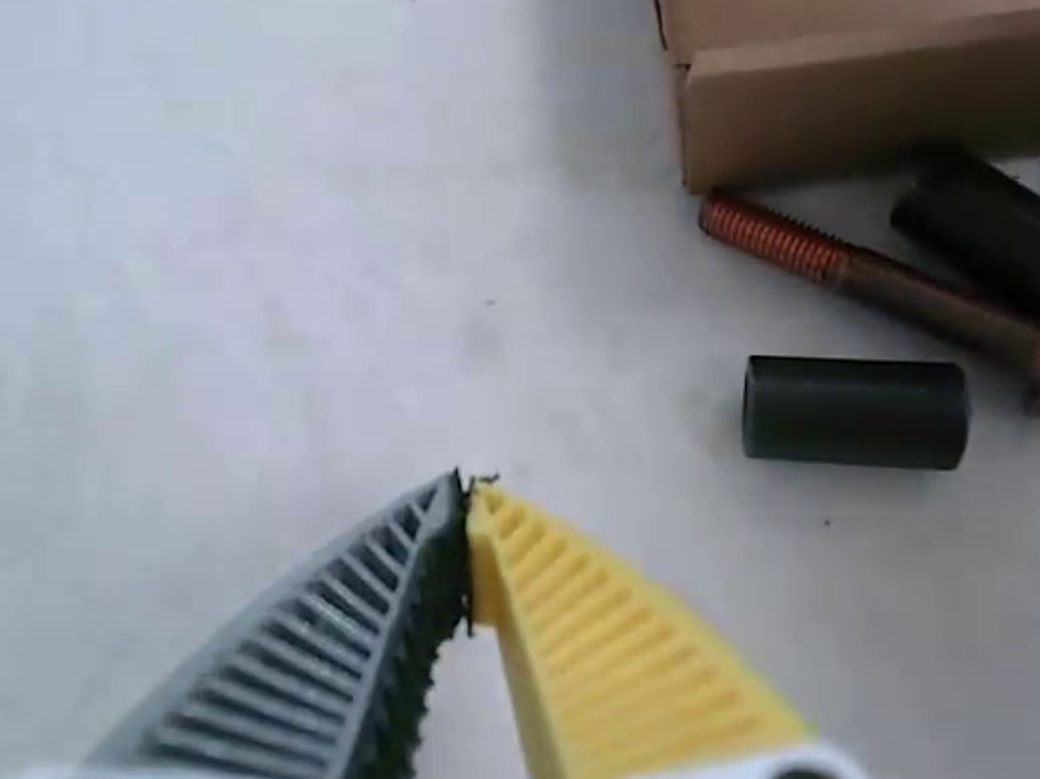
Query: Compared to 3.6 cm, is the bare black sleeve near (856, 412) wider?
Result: no
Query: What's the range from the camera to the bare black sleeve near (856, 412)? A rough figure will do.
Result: ~15 cm
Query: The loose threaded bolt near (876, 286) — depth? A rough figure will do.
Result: ~17 cm
